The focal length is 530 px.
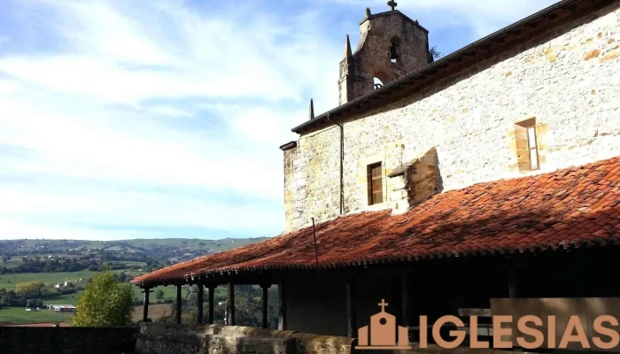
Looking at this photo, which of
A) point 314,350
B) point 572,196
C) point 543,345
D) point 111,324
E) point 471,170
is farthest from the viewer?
point 111,324

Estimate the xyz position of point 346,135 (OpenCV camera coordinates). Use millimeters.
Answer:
(997, -1117, 14352)

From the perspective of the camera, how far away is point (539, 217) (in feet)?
23.6

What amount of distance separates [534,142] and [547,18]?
2.22m

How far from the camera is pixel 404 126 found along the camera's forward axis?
12539mm

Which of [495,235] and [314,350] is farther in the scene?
[314,350]

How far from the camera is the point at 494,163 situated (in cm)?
1030

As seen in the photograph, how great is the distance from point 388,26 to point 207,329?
10.5 metres

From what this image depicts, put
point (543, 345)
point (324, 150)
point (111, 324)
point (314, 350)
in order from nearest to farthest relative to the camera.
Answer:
point (543, 345) → point (314, 350) → point (324, 150) → point (111, 324)

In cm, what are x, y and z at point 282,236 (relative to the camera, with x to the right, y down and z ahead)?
(-76, 162, 1438)

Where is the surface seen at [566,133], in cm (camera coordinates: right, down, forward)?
(440, -75, 909)

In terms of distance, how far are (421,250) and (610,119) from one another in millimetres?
3944

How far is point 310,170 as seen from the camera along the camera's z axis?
15.5m

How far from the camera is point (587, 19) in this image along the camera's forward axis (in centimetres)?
885

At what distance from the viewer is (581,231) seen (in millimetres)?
6020

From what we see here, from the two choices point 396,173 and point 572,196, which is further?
point 396,173

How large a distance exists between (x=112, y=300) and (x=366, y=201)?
3628 cm

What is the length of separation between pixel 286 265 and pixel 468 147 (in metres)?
4.65

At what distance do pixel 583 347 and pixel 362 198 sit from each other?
793 cm

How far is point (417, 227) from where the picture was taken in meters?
9.17

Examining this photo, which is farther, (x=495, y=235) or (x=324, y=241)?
(x=324, y=241)

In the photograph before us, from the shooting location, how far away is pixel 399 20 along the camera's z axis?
55.3ft

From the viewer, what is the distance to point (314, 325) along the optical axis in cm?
1252
